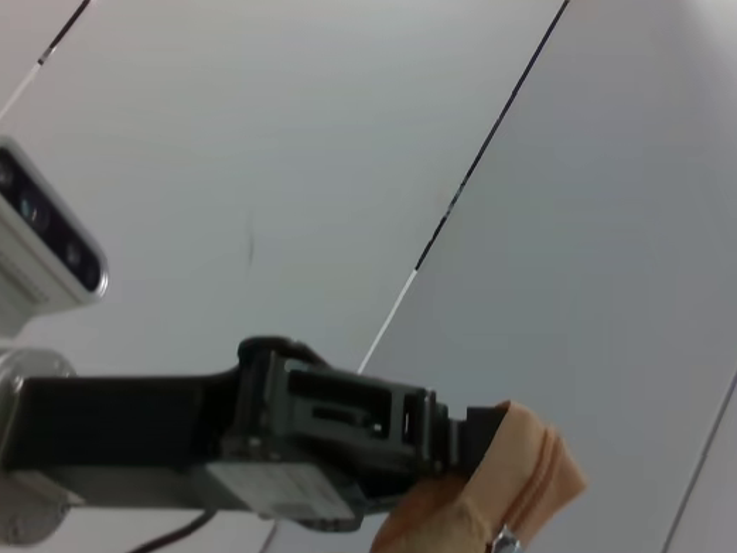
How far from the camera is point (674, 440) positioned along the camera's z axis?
0.557 m

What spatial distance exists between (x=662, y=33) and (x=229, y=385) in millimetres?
650

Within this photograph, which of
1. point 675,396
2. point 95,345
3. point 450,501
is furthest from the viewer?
point 95,345

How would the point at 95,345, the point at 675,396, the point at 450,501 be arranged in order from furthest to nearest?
the point at 95,345, the point at 675,396, the point at 450,501

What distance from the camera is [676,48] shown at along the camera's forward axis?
735 millimetres

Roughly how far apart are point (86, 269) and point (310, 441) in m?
0.160

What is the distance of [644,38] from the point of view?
2.525 ft

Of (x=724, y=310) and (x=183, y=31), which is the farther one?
(x=183, y=31)

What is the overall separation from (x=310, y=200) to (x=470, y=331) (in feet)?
0.684

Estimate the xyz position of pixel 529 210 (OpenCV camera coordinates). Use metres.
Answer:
(0.143, -0.059, 0.755)

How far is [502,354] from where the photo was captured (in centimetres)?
69.0

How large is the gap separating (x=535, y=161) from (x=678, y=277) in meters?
0.209

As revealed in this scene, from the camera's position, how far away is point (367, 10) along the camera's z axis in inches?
32.86

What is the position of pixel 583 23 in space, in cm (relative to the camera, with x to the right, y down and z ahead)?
(21.2, -25.0, 83.9)

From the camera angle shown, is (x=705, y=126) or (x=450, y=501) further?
(x=705, y=126)

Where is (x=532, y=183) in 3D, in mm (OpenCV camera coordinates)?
(148, -84, 769)

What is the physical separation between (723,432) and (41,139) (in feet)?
1.885

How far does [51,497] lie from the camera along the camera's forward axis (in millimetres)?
266

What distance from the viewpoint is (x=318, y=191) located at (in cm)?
82.4

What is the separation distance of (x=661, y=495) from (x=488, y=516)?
14.65 inches

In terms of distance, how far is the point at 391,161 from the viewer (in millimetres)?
848

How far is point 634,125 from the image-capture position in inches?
28.40
